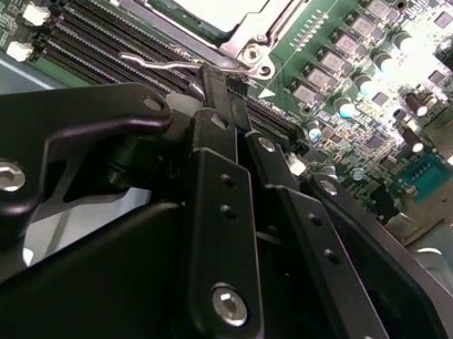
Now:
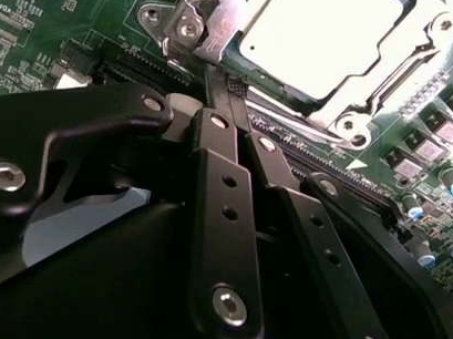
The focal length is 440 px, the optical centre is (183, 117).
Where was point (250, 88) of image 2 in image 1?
[176, 24]
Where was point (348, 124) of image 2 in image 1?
[252, 54]
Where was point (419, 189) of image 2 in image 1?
[320, 117]
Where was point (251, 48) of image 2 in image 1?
out of view
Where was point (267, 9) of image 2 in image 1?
out of view
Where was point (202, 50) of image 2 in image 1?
out of view
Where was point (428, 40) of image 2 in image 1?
out of view
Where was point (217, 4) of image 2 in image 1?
out of view
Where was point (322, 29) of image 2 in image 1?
out of view
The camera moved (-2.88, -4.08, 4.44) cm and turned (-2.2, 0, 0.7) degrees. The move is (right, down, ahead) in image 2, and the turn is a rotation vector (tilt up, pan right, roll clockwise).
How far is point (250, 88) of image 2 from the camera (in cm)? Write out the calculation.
Same point in image 1: (176, 24)
Lens distortion: small
With the camera's turn undone = (176, 24) rotated by (2.2, 0, -0.7) degrees = (175, 6)
Parallax in y = 6 − 88 = -82 px
Pixels from centre = 6 − 117 = -111 px
Depth = (focal length × move down − pixels from centre × move ahead) / parallax = (440 × (-4.08) − (-111) × 4.44) / (-82) = (-1795.2 − (-492.84)) / (-82) = -1302.36 / (-82) = 15.9 cm
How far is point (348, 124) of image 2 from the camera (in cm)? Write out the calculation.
Same point in image 1: (252, 54)
Lens distortion: small
With the camera's turn undone = (252, 54) rotated by (2.2, 0, -0.7) degrees = (252, 36)
Parallax in x = 252 − 348 = -96 px
Pixels from centre = 252 − 183 = 69 px
Depth = (focal length × move right − pixels from centre × move ahead) / parallax = (440 × (-2.88) − 69 × 4.44) / (-96) = (-1267.2 − 306.36) / (-96) = -1573.56 / (-96) = 16.4 cm
